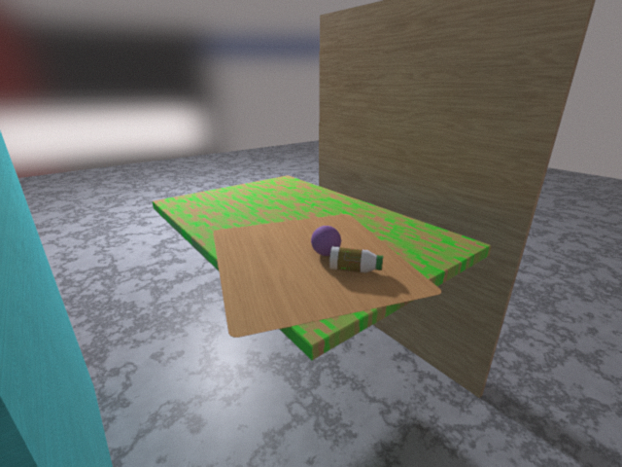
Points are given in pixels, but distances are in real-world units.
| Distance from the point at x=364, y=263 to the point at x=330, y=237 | 3.8 in |
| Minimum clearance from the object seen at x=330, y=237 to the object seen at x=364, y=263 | 0.3 in |
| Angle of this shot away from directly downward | 66 degrees |
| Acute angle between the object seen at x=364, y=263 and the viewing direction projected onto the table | 77 degrees |
